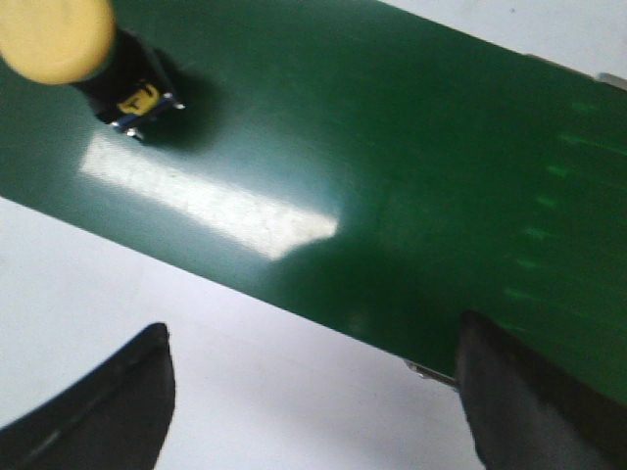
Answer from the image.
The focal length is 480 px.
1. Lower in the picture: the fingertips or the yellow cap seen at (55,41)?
The fingertips
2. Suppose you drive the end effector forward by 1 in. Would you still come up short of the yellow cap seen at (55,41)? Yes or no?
Yes
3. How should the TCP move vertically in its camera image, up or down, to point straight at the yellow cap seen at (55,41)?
up
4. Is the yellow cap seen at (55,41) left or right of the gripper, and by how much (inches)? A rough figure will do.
left 3
